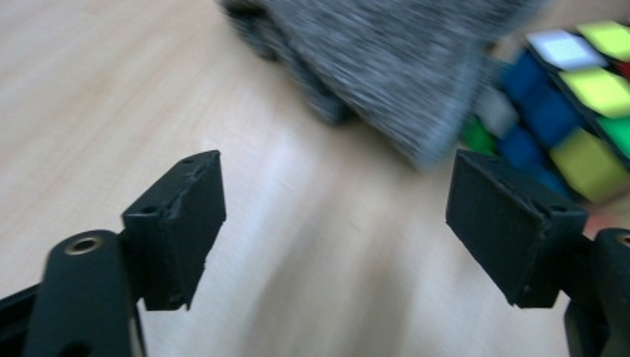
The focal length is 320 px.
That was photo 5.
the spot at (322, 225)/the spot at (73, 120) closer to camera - The spot at (322, 225)
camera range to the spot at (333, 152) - 16 centimeters
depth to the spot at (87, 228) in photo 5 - 14 centimeters
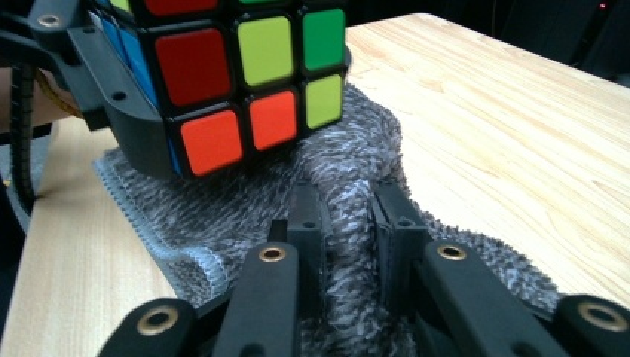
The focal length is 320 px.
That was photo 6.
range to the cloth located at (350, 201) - 9 centimeters
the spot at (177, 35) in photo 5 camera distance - 20 centimeters
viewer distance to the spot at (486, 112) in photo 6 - 34 centimeters
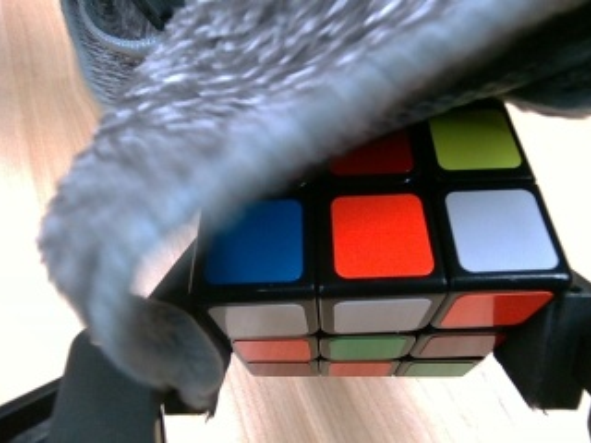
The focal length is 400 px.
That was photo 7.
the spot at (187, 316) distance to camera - 7 centimeters
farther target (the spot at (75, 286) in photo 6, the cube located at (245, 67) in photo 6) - The spot at (75, 286) in photo 6
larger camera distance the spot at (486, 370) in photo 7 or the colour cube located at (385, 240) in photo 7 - The spot at (486, 370) in photo 7
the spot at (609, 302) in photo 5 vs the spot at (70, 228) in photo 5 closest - The spot at (609, 302) in photo 5
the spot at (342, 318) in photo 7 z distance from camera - 7 centimeters
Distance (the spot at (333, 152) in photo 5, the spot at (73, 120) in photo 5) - 14 centimeters
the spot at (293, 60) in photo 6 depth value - 9 centimeters
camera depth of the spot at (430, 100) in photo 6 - 36 centimeters
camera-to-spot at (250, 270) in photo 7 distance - 6 centimeters
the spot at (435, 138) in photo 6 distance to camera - 31 centimeters
